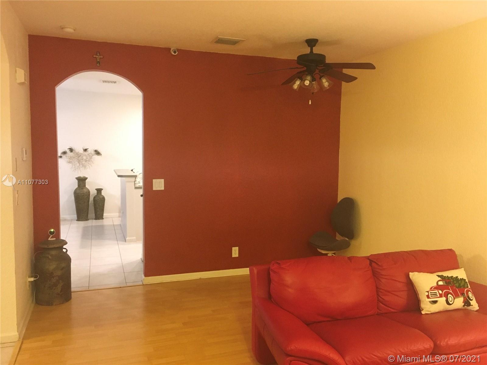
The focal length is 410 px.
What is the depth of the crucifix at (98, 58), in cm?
439.3
